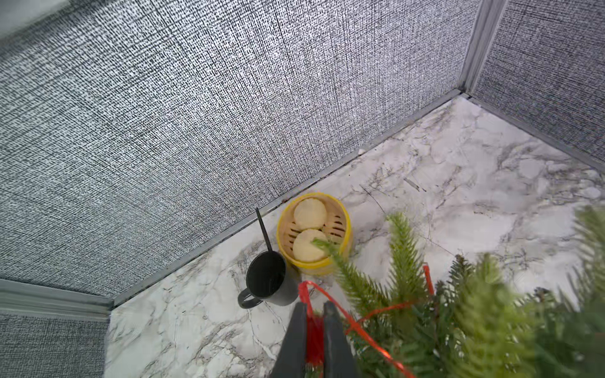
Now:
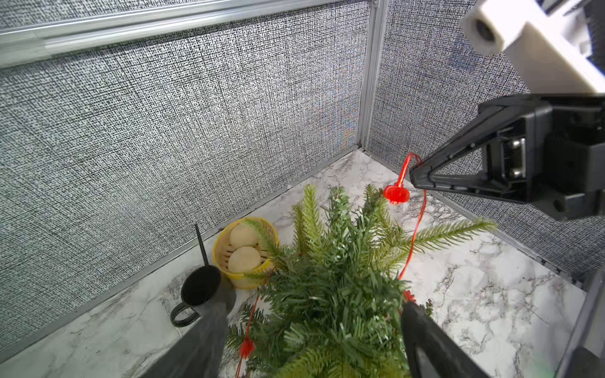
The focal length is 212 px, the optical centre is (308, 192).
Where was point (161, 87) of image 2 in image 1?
[206, 31]
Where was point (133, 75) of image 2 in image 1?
[172, 18]
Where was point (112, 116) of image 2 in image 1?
[159, 78]
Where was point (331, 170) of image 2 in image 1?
[419, 128]
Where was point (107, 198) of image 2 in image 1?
[173, 172]
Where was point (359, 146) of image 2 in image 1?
[462, 90]
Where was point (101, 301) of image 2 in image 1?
[184, 264]
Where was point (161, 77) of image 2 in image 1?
[204, 15]
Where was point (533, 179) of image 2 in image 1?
moved
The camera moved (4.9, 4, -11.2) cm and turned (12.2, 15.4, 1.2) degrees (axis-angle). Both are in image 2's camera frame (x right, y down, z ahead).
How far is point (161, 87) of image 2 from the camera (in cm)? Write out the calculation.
Same point in image 1: (206, 31)
Lens distortion: small, but non-square pixels can throw off triangulation
Estimated depth ~ 41.7 cm
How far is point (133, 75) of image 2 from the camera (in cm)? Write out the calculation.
Same point in image 1: (172, 18)
Lens distortion: small, but non-square pixels can throw off triangulation
Estimated depth ~ 38.3 cm
